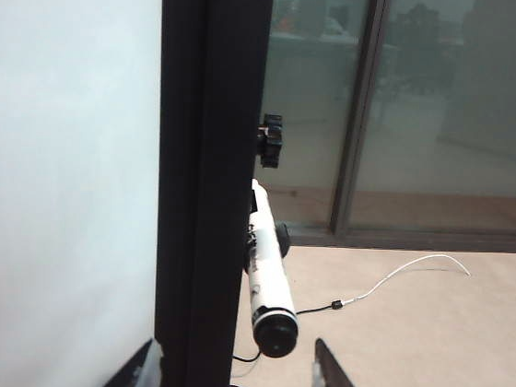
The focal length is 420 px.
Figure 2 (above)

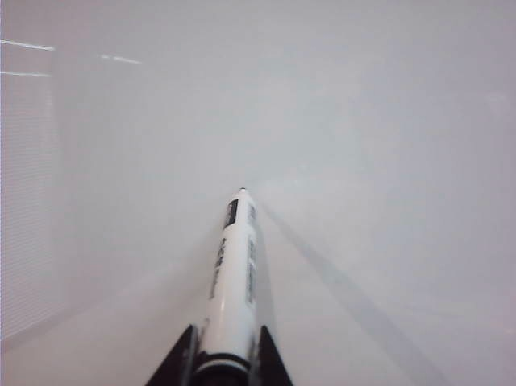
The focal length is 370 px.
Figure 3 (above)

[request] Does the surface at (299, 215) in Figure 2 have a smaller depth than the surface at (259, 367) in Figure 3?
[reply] No
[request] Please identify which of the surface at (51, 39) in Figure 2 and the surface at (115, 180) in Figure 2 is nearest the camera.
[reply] surface at (51, 39) in Figure 2
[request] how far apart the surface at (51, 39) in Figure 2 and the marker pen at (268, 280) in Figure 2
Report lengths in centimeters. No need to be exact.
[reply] 11
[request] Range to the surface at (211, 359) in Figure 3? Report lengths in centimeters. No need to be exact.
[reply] 8
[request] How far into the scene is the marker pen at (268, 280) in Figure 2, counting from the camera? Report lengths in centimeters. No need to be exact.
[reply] 15
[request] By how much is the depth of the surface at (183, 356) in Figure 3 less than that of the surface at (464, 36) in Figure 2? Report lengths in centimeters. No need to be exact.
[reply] 142
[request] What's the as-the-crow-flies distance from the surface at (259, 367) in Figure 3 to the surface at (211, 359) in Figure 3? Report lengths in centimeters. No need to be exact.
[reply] 1
